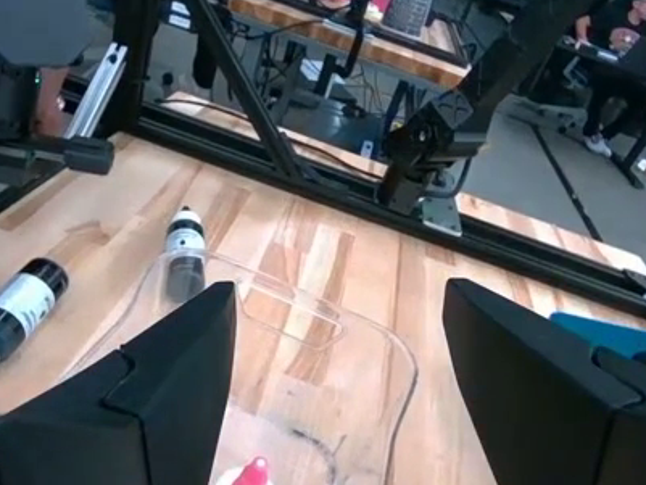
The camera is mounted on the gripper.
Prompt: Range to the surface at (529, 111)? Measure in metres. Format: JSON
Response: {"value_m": 4.664}

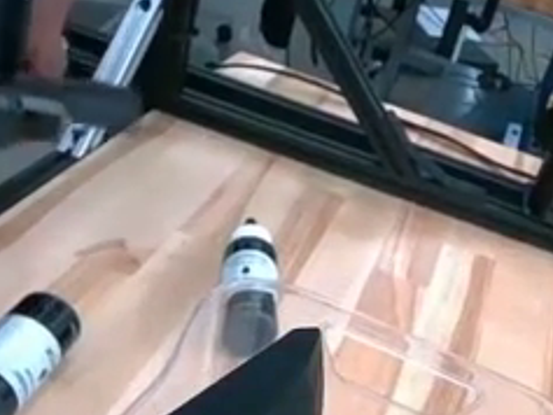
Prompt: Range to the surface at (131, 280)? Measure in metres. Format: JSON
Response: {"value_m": 0.490}

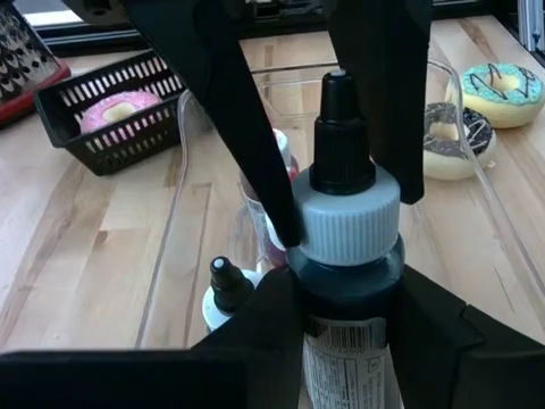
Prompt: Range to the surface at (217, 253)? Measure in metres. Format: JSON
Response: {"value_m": 0.281}

